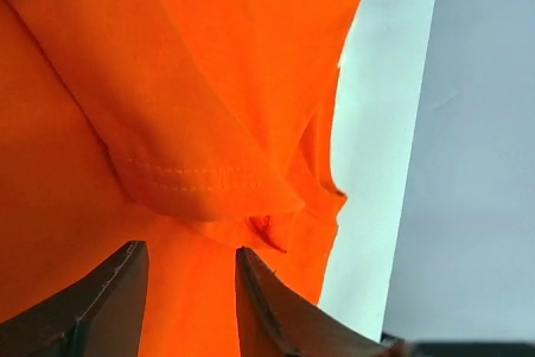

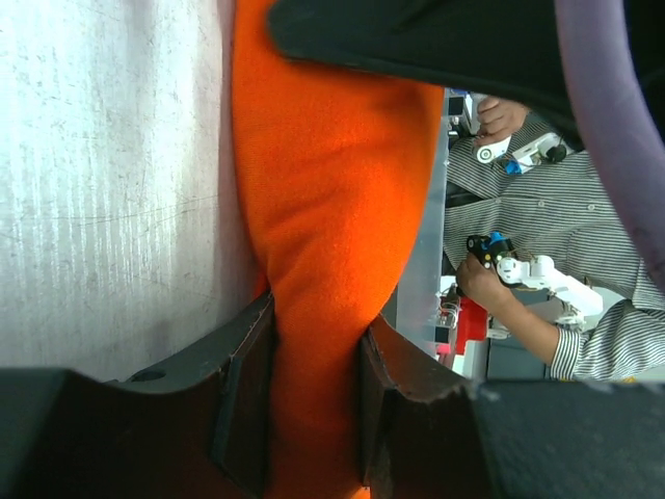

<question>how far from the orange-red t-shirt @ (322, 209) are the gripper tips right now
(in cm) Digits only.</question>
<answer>4.7</answer>
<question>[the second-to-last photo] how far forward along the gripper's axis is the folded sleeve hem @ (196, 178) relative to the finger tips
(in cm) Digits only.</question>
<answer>2.4</answer>
